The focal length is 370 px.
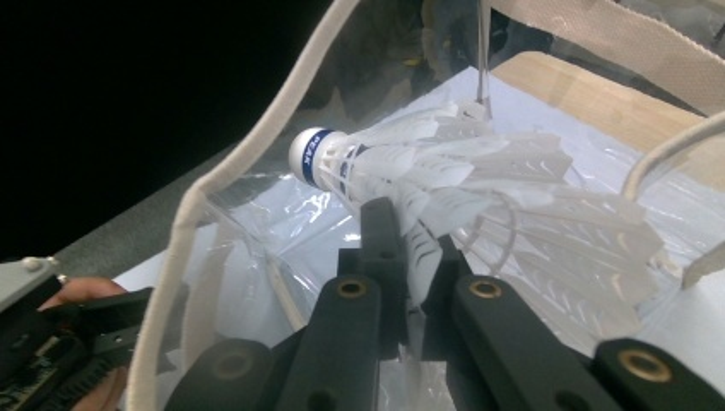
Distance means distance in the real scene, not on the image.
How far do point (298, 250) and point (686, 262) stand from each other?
294 mm

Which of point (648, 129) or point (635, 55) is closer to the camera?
point (635, 55)

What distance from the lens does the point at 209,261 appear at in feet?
0.558

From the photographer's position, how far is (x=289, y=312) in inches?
11.40

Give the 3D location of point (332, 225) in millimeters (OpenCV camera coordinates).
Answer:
(-26, 18, 342)

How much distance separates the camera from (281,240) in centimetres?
34.2

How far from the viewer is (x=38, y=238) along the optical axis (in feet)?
3.707

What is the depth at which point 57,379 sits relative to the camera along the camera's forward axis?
0.176 meters

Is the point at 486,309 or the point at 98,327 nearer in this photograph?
the point at 486,309

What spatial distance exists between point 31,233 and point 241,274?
1.173 metres

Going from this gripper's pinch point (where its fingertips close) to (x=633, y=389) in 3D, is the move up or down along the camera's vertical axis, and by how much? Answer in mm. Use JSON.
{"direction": "down", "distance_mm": 16}

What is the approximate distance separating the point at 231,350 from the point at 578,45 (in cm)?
23.5

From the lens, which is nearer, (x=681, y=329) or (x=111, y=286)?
(x=111, y=286)

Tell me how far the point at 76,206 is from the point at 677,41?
137.3 centimetres

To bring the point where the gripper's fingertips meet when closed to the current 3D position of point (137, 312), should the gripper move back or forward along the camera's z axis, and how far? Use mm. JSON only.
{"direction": "forward", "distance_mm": 88}

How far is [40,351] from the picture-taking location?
0.583ft

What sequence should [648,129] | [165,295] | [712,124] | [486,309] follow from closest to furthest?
1. [486,309]
2. [712,124]
3. [165,295]
4. [648,129]

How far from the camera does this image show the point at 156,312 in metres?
0.127

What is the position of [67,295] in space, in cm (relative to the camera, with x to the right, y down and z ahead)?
(-16.4, 5.0, 20.5)

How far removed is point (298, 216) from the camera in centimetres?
35.5

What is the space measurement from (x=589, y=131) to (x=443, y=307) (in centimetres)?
35.3

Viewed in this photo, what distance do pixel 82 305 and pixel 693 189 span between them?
431mm

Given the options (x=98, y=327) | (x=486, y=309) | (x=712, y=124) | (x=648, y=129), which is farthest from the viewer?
(x=648, y=129)

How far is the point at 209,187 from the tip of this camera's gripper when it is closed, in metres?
0.066

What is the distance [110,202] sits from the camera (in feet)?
3.824

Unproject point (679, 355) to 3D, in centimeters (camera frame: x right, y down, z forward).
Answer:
(19.7, 9.2, 22.8)

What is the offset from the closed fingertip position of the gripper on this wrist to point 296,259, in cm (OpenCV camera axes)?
(-6.6, 3.9, 21.4)
